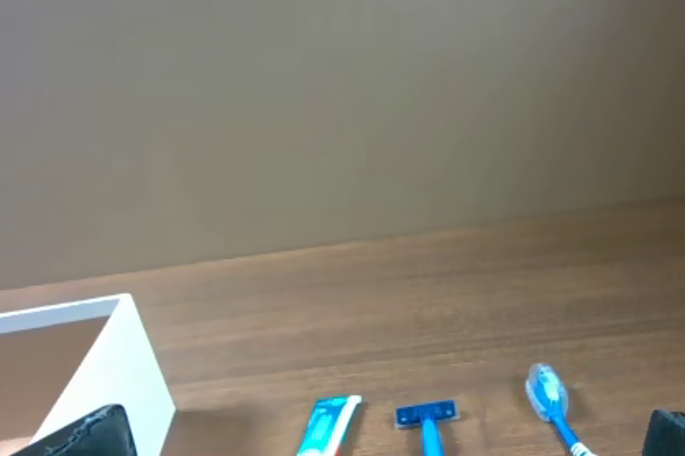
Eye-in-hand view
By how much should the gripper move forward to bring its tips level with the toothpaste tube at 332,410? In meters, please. 0.205 meters ahead.
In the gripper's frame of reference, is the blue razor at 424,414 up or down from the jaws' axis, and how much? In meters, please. The gripper should go 0.181 meters down.
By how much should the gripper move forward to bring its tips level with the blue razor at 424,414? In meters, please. 0.200 meters ahead.
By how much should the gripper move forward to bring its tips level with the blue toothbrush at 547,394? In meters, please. 0.197 meters ahead.
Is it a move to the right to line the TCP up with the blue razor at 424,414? yep
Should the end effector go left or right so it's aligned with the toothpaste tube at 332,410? Left!
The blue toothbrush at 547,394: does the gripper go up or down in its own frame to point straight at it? Move down.
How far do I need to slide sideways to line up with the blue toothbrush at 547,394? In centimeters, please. About 9.2 centimeters to the right.
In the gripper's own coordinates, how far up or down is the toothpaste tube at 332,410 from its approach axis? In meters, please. Move 0.183 meters down.
